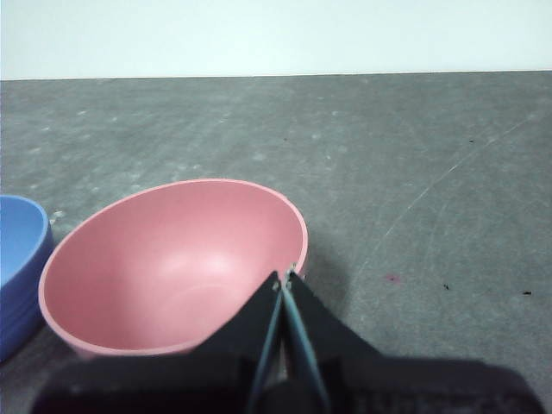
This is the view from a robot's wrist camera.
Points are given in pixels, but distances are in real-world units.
dist pixel (42, 61) to pixel (200, 67): 355 mm
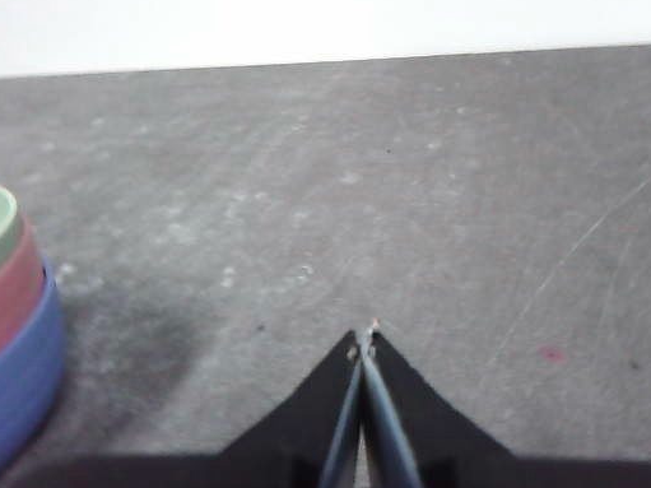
dist pixel (312, 428) to pixel (441, 321): 237 mm
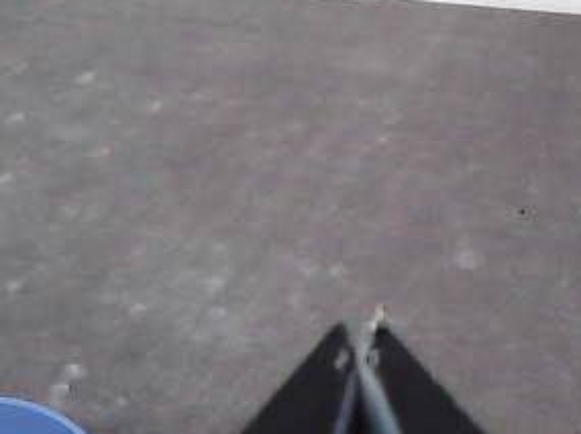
dist pixel (290, 255) to pixel (386, 82): 211 mm
